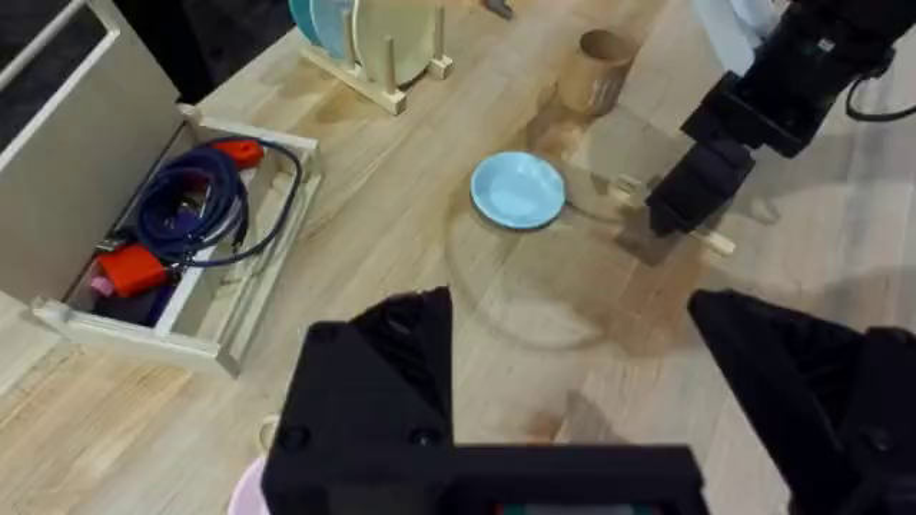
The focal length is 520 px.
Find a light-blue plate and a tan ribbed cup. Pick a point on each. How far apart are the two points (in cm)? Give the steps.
Light-blue plate: pixel (520, 192), depth ~ 44.1 cm
Tan ribbed cup: pixel (597, 67), depth ~ 45.3 cm
Offset across the image ~ 12.9 cm
Depth offset = 45.3 - 44.1 = 1.2 cm
Total distance = sqrt(offset across the image**2 + depth offset**2) = sqrt(12.9**2 + 1.2**2) = 13.0 cm
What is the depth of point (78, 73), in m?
0.320
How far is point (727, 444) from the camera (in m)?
0.348
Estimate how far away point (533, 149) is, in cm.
47.2
